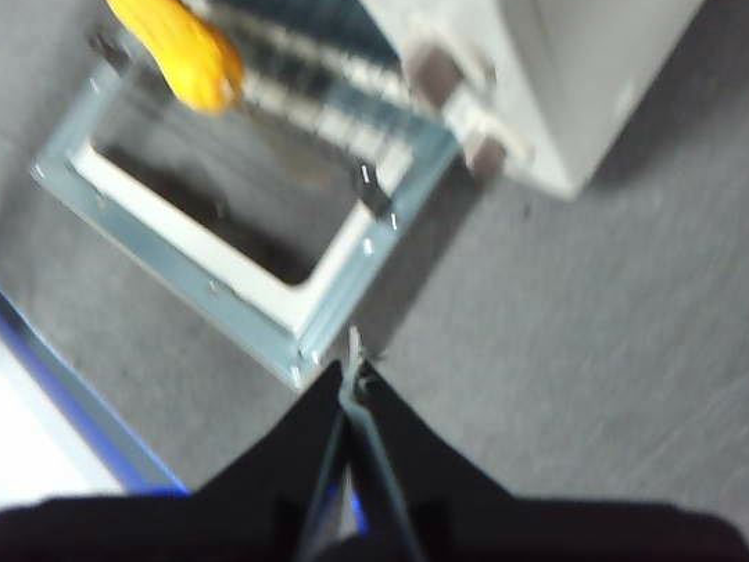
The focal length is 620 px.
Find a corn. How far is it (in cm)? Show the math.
Position in the image: (175, 36)
Edge pixels: (148, 54), (197, 17)
Size in pixels = √((197 - 148)² + (54 - 17)²) = 61 px
True size ≈ 3.4 cm
Distance = focal length × true size / size in pixels = 620 × 3.4 / 61 = 34.6 cm
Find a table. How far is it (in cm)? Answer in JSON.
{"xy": [590, 342], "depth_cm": 31.5}
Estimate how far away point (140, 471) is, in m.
0.423
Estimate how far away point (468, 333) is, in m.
0.342
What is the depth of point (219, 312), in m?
0.371
